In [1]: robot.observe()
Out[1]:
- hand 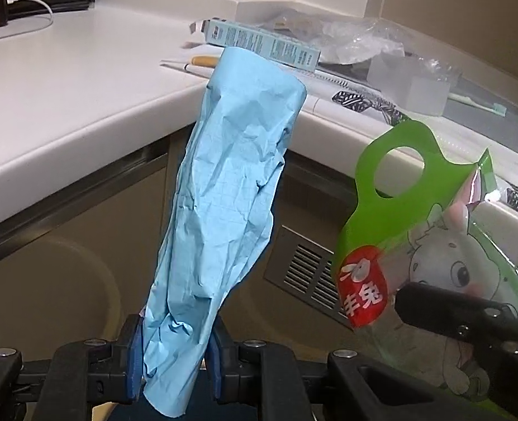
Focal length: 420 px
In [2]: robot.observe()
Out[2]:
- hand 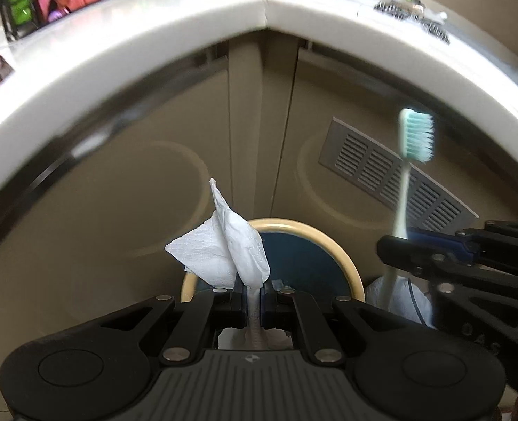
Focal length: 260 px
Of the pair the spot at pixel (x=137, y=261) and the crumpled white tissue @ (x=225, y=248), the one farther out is the spot at pixel (x=137, y=261).
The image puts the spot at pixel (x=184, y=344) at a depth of 0.063 m.
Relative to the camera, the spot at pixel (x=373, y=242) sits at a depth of 0.413 m.
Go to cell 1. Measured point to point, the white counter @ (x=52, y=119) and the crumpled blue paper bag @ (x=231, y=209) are 0.211 m apart.
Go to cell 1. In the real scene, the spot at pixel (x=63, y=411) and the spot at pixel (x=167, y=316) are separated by 0.071 m, point to point.
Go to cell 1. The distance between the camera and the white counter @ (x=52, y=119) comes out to 0.284 m.
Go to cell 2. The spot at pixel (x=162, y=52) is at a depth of 0.168 m.
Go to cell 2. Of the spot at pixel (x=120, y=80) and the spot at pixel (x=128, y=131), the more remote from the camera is the spot at pixel (x=128, y=131).
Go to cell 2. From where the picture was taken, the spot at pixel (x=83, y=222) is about 0.203 m away.
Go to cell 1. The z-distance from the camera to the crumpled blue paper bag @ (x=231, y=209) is 0.144 m.
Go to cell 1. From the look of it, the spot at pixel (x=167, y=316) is 0.134 m from the camera.
